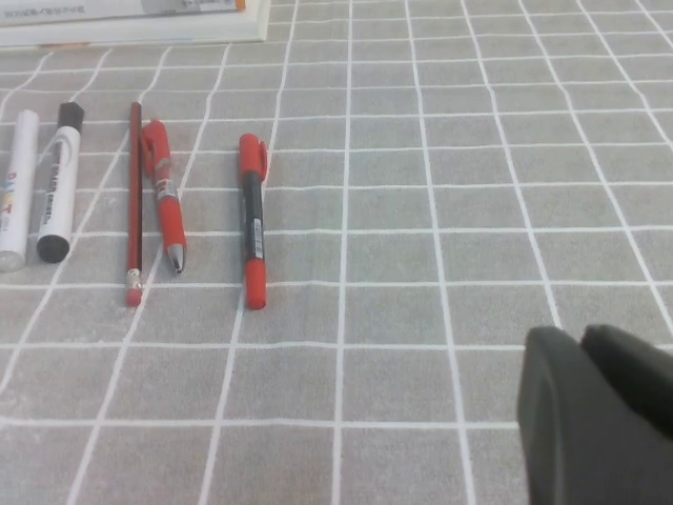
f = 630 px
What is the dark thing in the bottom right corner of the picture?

It looks like a dark grey or black finger of the gripper.

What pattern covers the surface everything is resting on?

It has a grid of white lines on a grey background.

Give the depth of the red-and-black pen seen at (252, 216) relative to the camera.

340 mm

Give me the range from the camera to the thin red pencil seen at (134, 200).

361 mm

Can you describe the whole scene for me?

A few pens, markers and a pencil are laid out on the left side of a grey surface with white grid lines. Part of a white, printed object shows at the top left, and a dark gripper part pokes in at the bottom right. The rest of the surface is empty.

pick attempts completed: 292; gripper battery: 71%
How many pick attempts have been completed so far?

292 pick attempts

